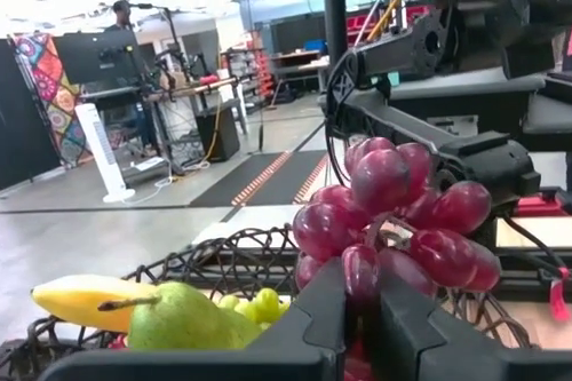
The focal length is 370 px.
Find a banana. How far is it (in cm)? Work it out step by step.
Pixel: (69, 296)
Opposite edges: (86, 326), (96, 274)
Apparent span = √((96 - 86)² + (326 - 274)²) = 53 px
Real span ≈ 3.5 cm
Depth = focal length · real span / apparent span = 370 · 3.5 / 53 = 24.4 cm
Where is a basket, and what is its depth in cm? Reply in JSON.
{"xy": [241, 263], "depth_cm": 46.8}
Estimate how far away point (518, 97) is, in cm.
68.8
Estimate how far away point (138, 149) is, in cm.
391.3
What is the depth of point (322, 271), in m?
0.095
